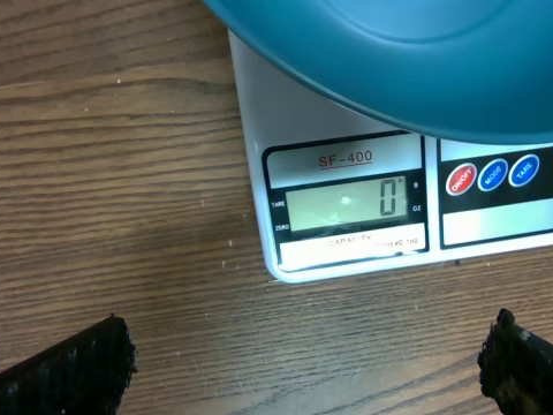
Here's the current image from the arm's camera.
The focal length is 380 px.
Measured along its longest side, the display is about two inches.
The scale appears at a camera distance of six inches.
